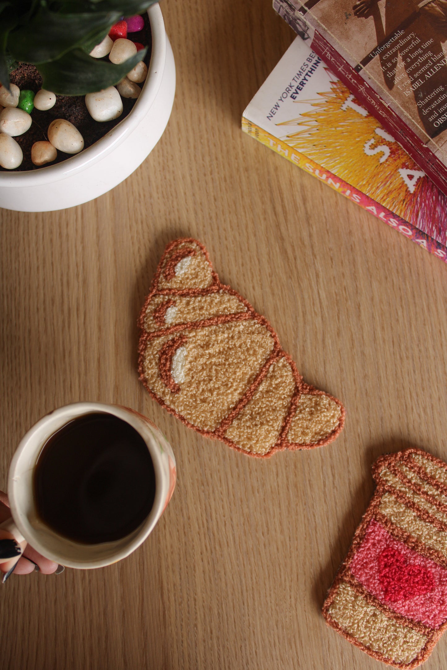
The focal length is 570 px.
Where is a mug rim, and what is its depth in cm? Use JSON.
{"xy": [35, 451], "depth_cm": 28.7}
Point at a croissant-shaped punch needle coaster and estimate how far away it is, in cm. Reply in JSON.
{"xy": [225, 363], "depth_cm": 35.2}
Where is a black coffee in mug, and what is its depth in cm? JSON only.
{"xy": [94, 479], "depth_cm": 31.5}
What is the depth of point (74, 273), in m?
0.363
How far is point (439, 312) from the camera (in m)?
0.356
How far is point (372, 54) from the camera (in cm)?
31.3
